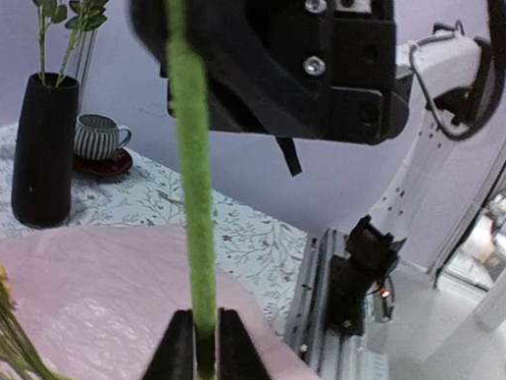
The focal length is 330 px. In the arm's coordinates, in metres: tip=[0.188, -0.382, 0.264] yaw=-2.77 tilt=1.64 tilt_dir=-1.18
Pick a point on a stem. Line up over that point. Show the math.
Stem: at (191, 167)
Going straight down, the gripper lands: below the picture
Offset right in the picture ≈ -0.020 m
Offset up in the picture ≈ -0.005 m (as if seen from straight overhead; perspective puts the point's pixel above the landing spot)
Picture right, in the arm's axes = (cos(yaw), sin(yaw)) = (cos(-2.77), sin(-2.77)) = (-0.932, -0.363)
Picture up, in the arm's axes = (-sin(yaw), cos(yaw)) = (0.363, -0.932)
Move = offset right × picture right + offset up × picture up = -0.020 × (-0.932, -0.363) + (-0.005) × (0.363, -0.932) = (0.017, 0.012) m
Target = tip + move = (0.188, -0.382) + (0.017, 0.012) = (0.205, -0.370) m
Length of the move = √(0.017² + 0.012²) = 0.021 m
Lined up to begin with (within 0.02 m)? 0.021 ≥ 0.02, so no
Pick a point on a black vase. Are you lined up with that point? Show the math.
Black vase: at (43, 152)
Going straight down, the gripper lands: below the picture
Offset right in the picture ≈ -0.183 m
Offset up in the picture ≈ 0.307 m
Picture right, in the arm's axes = (cos(yaw), sin(yaw)) = (cos(-2.77), sin(-2.77)) = (-0.932, -0.363)
Picture up, in the arm's axes = (-sin(yaw), cos(yaw)) = (0.363, -0.932)
Move = offset right × picture right + offset up × picture up = -0.183 × (-0.932, -0.363) + 0.307 × (0.363, -0.932) = (0.282, -0.220) m
Target = tip + move = (0.188, -0.382) + (0.282, -0.220) = (0.470, -0.602) m
Length of the move = √(0.282² + (-0.220)²) = 0.358 m
Lined up (within 0.02 m)? 0.358 ≥ 0.02, so no
